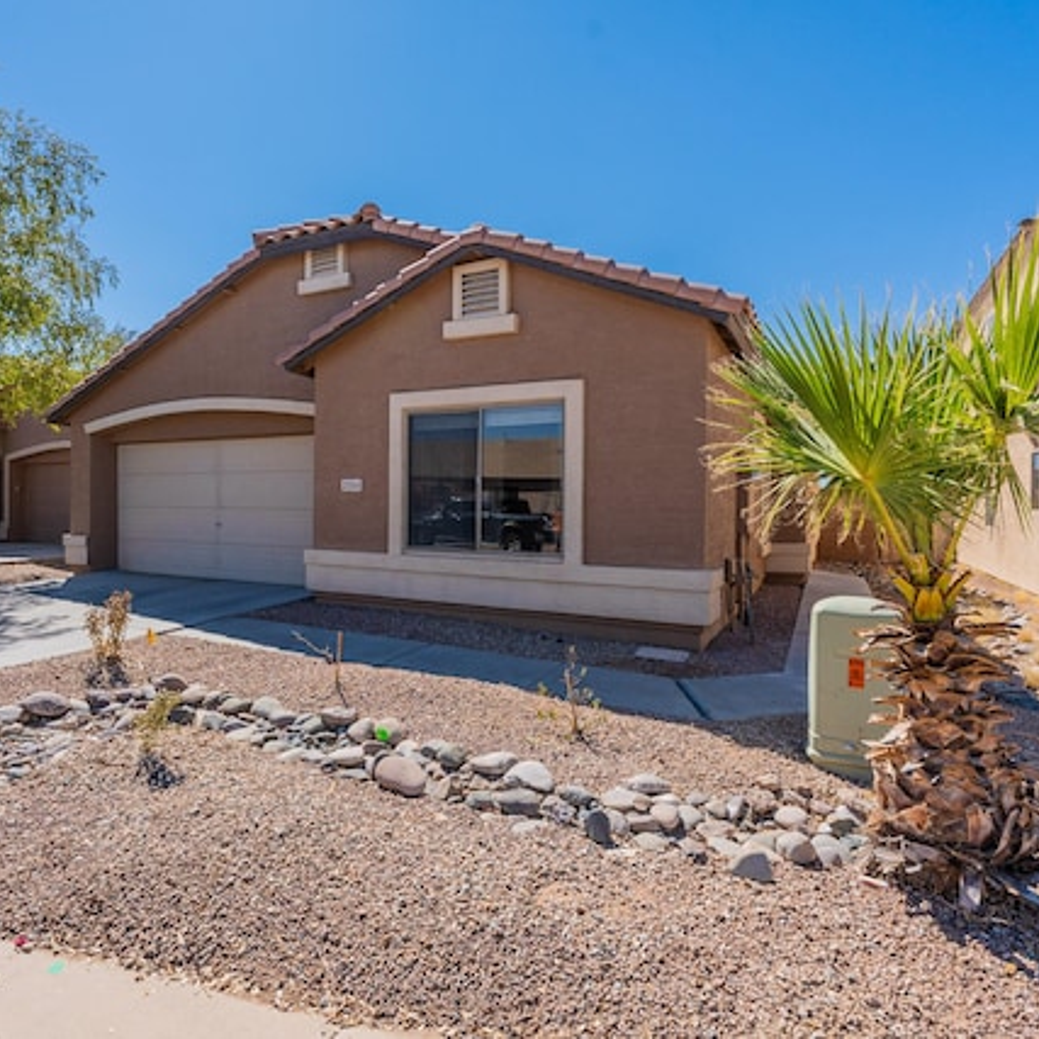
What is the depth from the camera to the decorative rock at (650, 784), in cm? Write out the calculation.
Opposite edges: (623, 784), (670, 784)
True span across the line of sight: about 29.0 cm
Apparent span = 670 - 623 = 47 px
Focal length: about 720 px
Distance from the camera = focal length * true span / apparent span = 720 * 29.0 / 47 = 444.3 cm
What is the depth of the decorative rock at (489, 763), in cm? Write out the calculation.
Opposite edges: (466, 768), (518, 760)
True span across the line of sight: about 33.9 cm
Apparent span = sqrt((518 - 466)^2 + (768 - 760)^2) = 53 px
Distance from the camera = focal length * true span / apparent span = 720 * 33.9 / 53 = 460.5 cm
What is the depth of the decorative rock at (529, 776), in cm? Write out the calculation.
Opposite edges: (504, 773), (554, 789)
True span across the line of sight: about 32.6 cm
Apparent span = sqrt((554 - 504)^2 + (789 - 773)^2) = 52 px
Distance from the camera = focal length * true span / apparent span = 720 * 32.6 / 52 = 451.4 cm
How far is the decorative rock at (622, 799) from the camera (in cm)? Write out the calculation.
Opposite edges: (601, 796), (649, 804)
True span across the line of sight: about 28.3 cm
Apparent span = sqrt((649 - 601)^2 + (804 - 796)^2) = 49 px
Distance from the camera = focal length * true span / apparent span = 720 * 28.3 / 49 = 415.8 cm
